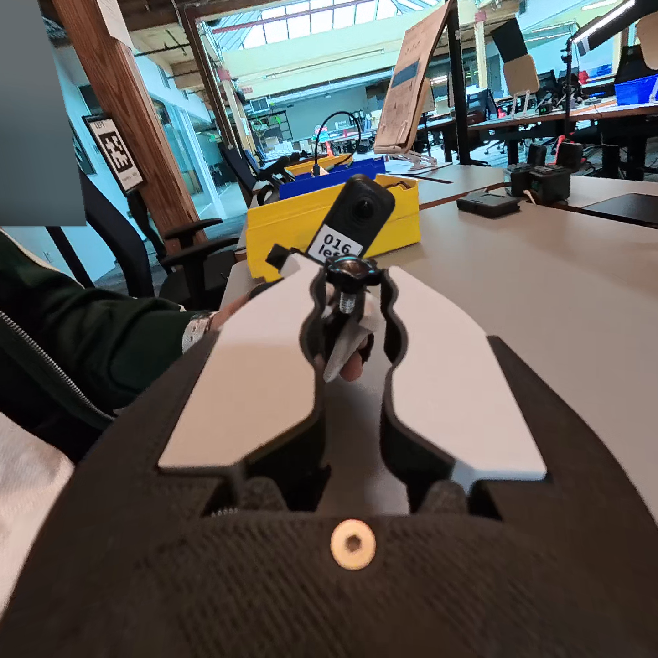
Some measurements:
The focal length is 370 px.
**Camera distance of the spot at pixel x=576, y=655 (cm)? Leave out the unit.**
4.4

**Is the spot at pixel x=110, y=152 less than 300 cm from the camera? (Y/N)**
Y

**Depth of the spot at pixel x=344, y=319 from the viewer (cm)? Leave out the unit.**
18.9

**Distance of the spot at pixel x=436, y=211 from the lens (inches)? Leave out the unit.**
29.3

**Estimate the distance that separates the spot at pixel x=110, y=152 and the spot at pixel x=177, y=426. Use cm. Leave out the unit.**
177.9

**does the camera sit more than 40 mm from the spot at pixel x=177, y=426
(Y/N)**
Y

